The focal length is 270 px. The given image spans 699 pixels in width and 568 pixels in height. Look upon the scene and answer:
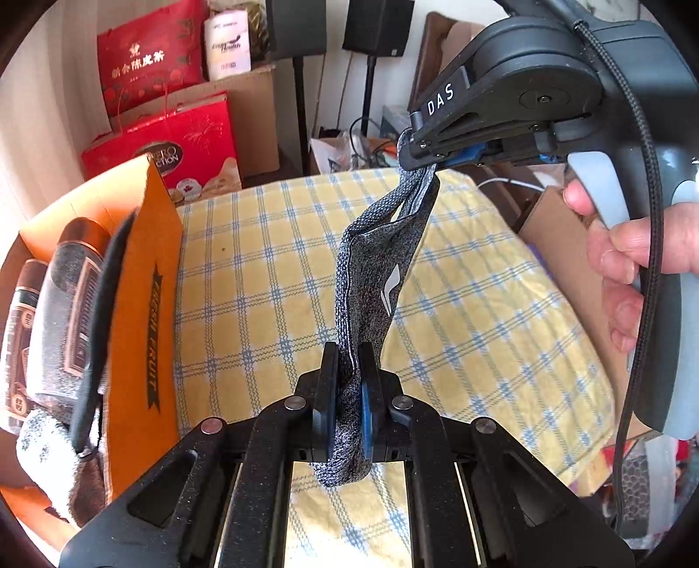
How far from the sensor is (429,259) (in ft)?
0.81

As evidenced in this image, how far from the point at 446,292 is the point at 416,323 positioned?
4.5 centimetres

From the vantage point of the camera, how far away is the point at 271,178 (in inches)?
23.66

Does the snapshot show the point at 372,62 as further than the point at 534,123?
Yes

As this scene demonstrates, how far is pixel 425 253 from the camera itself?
0.822 ft

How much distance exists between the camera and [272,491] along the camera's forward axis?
0.04 m

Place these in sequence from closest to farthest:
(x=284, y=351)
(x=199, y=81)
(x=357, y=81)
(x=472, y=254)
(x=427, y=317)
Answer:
1. (x=284, y=351)
2. (x=427, y=317)
3. (x=472, y=254)
4. (x=199, y=81)
5. (x=357, y=81)

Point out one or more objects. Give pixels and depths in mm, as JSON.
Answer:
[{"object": "yellow-and-blue checked cloth", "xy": [262, 271], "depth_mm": 225}, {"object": "grey knitted sock", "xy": [376, 280], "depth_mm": 153}]

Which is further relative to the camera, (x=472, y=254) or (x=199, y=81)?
(x=199, y=81)

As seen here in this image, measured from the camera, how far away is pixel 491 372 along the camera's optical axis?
0.18 m

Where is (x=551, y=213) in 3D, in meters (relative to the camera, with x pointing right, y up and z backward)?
(0.263, 0.089, -0.266)

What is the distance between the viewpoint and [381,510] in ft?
0.40

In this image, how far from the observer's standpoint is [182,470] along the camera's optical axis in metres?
0.05

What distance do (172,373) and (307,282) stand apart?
0.431 ft

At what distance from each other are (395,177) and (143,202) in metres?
0.28

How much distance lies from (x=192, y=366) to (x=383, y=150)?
627 mm

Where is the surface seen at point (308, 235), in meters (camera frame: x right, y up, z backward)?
(-0.037, 0.044, -0.253)

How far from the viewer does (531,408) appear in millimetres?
162
